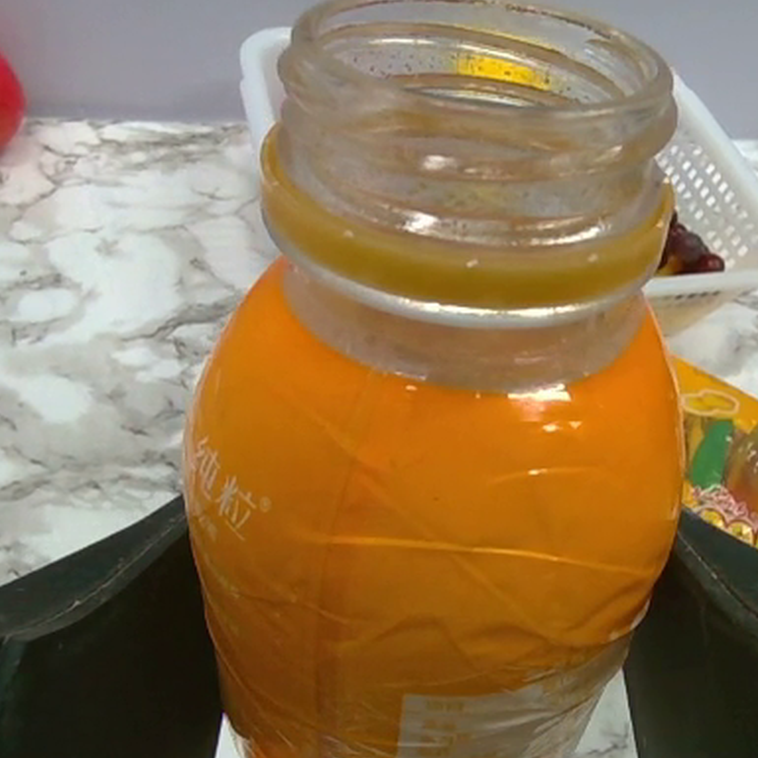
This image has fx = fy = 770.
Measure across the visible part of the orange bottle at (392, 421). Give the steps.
Physical span ≈ 5.8 cm
Opposite edges: (188, 421), (680, 421)
Span in pixels = 680 - 188 = 492 px
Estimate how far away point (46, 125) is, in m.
0.575
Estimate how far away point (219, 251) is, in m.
0.542
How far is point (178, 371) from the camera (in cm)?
47.7
